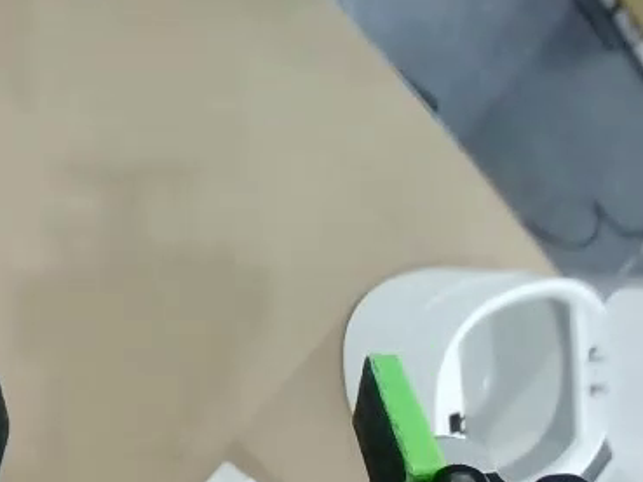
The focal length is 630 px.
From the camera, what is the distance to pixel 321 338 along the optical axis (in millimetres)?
441

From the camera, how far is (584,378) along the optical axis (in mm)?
368

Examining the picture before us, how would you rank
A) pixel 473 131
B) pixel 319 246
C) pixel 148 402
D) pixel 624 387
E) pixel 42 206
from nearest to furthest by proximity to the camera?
pixel 624 387, pixel 42 206, pixel 148 402, pixel 319 246, pixel 473 131

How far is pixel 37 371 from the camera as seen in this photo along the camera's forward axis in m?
0.376

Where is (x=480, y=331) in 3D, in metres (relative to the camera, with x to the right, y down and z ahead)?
(0.123, 0.069, 0.477)

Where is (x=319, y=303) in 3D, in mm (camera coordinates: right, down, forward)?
(-1, 43, 439)

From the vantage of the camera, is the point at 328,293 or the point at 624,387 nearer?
the point at 624,387

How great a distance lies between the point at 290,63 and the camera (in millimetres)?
427

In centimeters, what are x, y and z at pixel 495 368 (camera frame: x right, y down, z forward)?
(13.8, 9.9, 47.9)

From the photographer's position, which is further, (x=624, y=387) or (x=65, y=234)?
(x=65, y=234)

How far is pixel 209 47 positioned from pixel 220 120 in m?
0.051

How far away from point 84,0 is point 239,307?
0.757 ft

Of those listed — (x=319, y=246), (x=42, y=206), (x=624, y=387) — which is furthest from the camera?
(x=319, y=246)

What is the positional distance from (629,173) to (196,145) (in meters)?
1.635

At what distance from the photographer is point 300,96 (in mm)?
431

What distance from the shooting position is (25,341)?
0.373 metres

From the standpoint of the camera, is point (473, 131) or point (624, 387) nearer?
point (624, 387)

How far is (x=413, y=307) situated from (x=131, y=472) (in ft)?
0.712

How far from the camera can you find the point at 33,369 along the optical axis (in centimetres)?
37.5

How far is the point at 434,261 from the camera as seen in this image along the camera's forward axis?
47.0 cm

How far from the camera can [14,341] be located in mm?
370

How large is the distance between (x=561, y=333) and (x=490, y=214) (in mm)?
132

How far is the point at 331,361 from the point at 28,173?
0.242 meters
